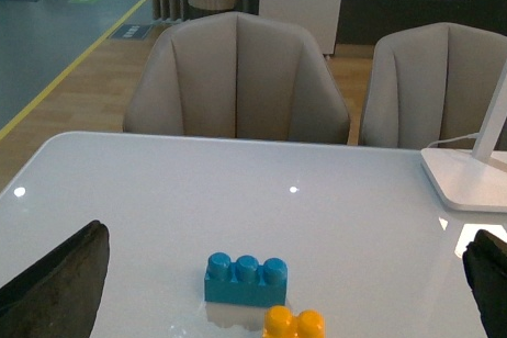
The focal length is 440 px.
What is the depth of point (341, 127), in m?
0.915
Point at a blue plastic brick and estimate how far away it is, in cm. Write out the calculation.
Position in the image: (248, 283)
Endpoints: (206, 276), (285, 284)
Apparent span = √((285 − 206)² + (284 − 276)²) = 79 px
Actual span ≈ 9.1 cm
Distance from the camera = focal length × actual span / apparent span = 440 × 9.1 / 79 = 50.7 cm
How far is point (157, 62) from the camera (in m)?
0.927
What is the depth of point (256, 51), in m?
0.935
